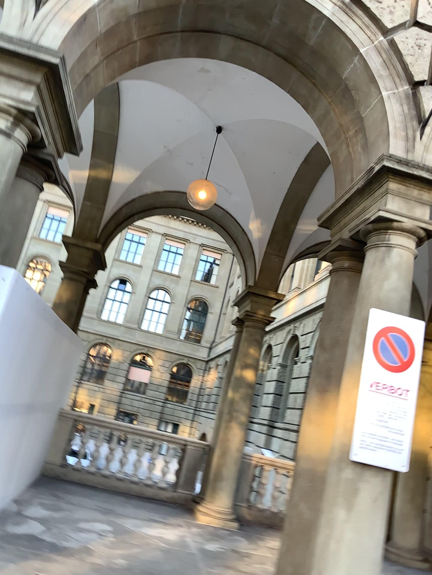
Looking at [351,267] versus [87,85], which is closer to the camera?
[351,267]

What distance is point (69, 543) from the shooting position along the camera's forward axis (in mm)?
4328

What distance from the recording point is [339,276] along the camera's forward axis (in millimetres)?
3975

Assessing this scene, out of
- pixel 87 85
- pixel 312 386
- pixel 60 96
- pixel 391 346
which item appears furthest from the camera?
pixel 87 85

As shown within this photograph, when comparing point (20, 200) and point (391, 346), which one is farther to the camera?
point (20, 200)

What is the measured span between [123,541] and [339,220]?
3.73 m

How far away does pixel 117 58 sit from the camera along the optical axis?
433 cm

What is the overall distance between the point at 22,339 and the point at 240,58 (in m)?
3.40

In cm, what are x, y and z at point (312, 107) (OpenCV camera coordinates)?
(97, -174, 478)

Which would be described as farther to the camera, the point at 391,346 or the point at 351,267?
the point at 351,267

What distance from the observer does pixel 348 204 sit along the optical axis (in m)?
4.09

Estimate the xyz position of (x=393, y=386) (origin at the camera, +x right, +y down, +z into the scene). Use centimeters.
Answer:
(119, 70, 320)

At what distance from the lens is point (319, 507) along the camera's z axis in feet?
10.3

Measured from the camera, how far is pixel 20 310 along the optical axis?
3.91 meters

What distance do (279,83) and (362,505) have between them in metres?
3.93

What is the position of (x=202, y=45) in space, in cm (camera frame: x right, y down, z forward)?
(-12, -226, 457)

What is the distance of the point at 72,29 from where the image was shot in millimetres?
3455

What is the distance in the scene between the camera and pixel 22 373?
14.8ft

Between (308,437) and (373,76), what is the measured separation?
9.61 ft

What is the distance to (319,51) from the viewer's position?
13.6ft

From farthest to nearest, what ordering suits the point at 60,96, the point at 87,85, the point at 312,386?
the point at 87,85 → the point at 312,386 → the point at 60,96

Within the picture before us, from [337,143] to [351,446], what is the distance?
281 centimetres

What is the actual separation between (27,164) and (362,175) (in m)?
2.66
